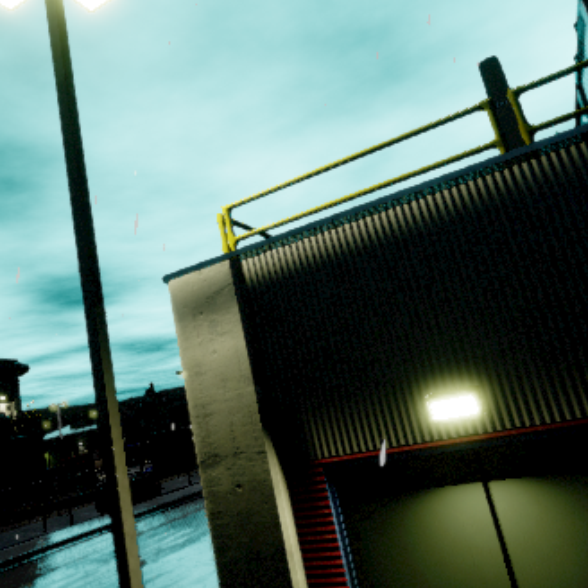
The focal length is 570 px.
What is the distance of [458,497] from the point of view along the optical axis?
5.86 m

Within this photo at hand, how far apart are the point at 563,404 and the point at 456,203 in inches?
83.1

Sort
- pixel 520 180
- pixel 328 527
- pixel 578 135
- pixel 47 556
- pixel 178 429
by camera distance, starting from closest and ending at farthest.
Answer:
pixel 578 135 → pixel 520 180 → pixel 328 527 → pixel 47 556 → pixel 178 429

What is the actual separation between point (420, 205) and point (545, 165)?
119 centimetres

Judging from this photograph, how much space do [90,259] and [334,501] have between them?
12.8 feet

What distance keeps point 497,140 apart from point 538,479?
3.50 metres

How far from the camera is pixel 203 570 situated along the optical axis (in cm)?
1422

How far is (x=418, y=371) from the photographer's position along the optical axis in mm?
5989

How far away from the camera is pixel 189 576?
1394 cm

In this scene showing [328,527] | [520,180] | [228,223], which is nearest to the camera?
[520,180]

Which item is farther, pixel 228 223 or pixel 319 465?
pixel 228 223

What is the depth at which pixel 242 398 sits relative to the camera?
6.52 m

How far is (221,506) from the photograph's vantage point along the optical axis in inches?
256

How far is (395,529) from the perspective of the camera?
607 cm

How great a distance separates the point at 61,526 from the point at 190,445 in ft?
31.9

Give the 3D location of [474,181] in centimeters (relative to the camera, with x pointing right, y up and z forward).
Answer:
(176, 114, 594)

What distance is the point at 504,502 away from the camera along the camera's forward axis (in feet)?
18.7

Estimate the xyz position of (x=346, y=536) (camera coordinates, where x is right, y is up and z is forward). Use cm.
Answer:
(50, -253, 622)

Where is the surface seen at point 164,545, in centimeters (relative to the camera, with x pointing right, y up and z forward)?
(-430, -806, 1843)

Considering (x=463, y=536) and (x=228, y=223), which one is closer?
(x=463, y=536)

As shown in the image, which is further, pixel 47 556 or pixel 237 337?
pixel 47 556

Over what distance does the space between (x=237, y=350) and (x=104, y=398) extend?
160cm

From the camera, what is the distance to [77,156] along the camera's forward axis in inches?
274
